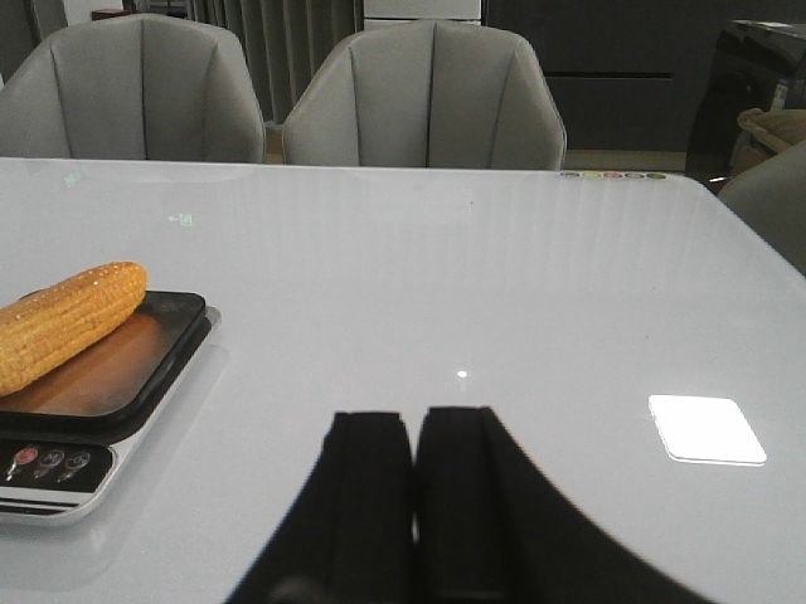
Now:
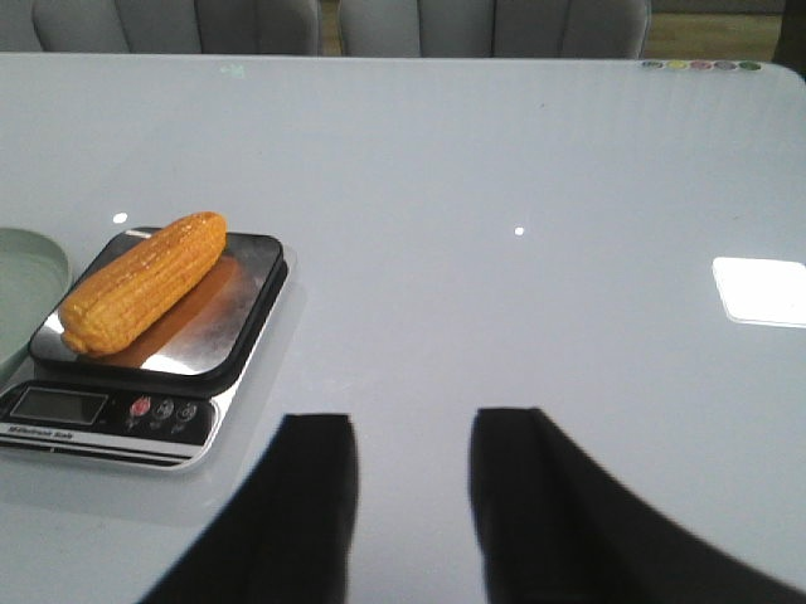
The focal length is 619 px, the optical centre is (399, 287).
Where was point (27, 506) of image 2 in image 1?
out of view
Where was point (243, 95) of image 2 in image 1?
[183, 191]
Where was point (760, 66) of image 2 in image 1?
[664, 176]
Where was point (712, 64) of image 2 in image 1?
[622, 175]
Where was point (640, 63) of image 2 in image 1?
[559, 173]
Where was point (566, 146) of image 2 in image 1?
[494, 235]
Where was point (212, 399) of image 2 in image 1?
[110, 446]
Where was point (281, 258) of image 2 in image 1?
[203, 314]
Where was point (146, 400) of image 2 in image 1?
[33, 449]
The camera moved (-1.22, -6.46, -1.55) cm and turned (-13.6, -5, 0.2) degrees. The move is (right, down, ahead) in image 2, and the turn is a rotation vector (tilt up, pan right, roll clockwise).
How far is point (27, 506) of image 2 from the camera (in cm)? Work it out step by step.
In image 1: out of view, so can't triangulate
Estimated depth ~ 35.7 cm
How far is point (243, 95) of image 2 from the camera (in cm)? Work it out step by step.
In image 1: (183, 191)
Lens distortion: small
Corrected for the turn = (183, 191) rotated by (13.6, 5, -0.2) degrees = (229, 37)
Disparity in y = 37 - 95 = -58 px
Pixels from centre = 37 - 287 = -250 px
Depth = (focal length * move down - pixels from centre * move ahead) / disparity = (619 * (-6.46) - (-250) * (-1.55)) / (-58) = (-3998.74 - 387.5) / (-58) = -4386.24 / (-58) = 75.6 cm
